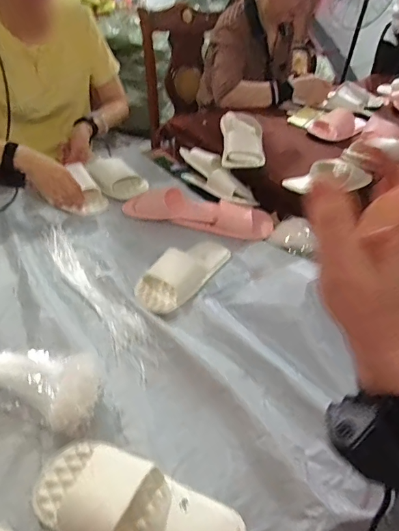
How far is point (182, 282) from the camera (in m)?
0.738
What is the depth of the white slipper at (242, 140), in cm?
100.0
